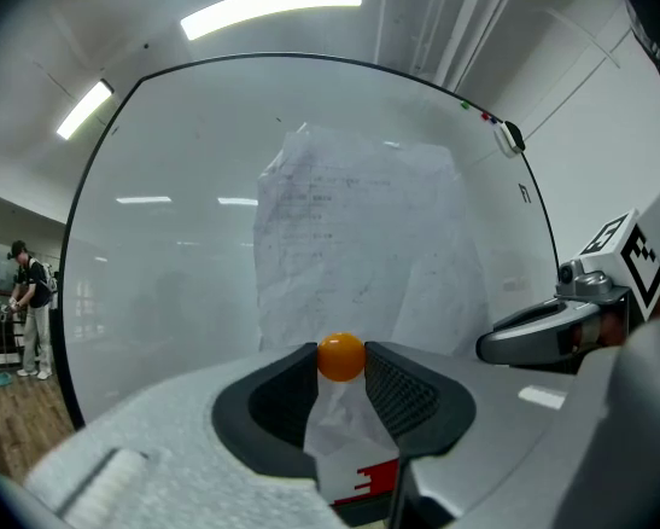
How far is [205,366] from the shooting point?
0.178 metres

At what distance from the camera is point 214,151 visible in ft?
0.716

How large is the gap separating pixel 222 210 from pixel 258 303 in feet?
0.410

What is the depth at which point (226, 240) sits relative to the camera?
0.670ft

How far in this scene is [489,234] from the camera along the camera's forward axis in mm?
280

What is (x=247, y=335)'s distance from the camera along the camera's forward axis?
19.2 centimetres

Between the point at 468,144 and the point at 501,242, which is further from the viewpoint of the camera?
the point at 468,144

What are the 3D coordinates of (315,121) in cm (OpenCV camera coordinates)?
(-2.7, -23.7, 25.4)

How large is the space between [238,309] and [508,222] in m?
0.539

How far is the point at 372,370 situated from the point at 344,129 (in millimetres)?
330

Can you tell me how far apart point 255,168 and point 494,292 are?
446mm

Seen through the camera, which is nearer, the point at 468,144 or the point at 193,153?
the point at 193,153

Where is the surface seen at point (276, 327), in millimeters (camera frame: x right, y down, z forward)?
(-59, 71, 195)

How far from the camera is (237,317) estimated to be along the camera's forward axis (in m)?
0.194

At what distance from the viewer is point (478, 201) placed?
290 millimetres

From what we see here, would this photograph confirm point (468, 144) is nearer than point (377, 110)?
No

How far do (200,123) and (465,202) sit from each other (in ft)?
1.608

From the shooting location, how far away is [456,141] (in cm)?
31.3

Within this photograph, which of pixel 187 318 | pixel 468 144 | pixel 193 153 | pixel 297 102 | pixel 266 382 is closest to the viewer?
pixel 266 382

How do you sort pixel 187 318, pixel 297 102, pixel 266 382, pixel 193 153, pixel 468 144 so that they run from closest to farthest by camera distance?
pixel 266 382, pixel 187 318, pixel 193 153, pixel 297 102, pixel 468 144

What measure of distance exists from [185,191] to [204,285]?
13.4 centimetres

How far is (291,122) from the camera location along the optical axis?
246 mm

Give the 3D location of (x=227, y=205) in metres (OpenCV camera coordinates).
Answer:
(-0.131, -0.073, 0.210)
